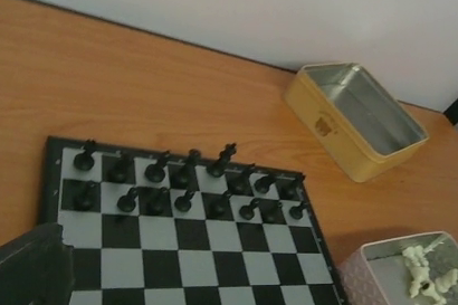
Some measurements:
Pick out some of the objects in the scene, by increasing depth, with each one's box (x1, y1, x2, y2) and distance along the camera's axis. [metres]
1. black chess piece: [73, 181, 96, 211]; 0.351 m
2. black chess piece: [117, 187, 139, 213]; 0.367 m
3. black chess piece: [73, 140, 96, 171]; 0.377 m
4. black chess piece: [146, 187, 170, 216]; 0.384 m
5. black chess piece: [107, 153, 132, 183]; 0.384 m
6. black chess piece: [174, 189, 195, 212]; 0.396 m
7. black chess piece: [144, 151, 171, 183]; 0.405 m
8. black chess piece: [209, 191, 231, 219]; 0.418 m
9. black chess piece: [171, 149, 201, 189]; 0.419 m
10. black chess piece: [239, 198, 260, 221]; 0.429 m
11. black chess piece: [260, 201, 283, 223]; 0.444 m
12. black chess piece: [207, 143, 237, 178]; 0.449 m
13. black chess piece: [228, 164, 256, 196]; 0.449 m
14. black chess piece: [288, 202, 306, 220]; 0.466 m
15. black chess piece: [254, 174, 276, 194]; 0.467 m
16. black chess piece: [278, 179, 302, 200]; 0.490 m
17. yellow metal tin: [285, 63, 428, 182]; 0.729 m

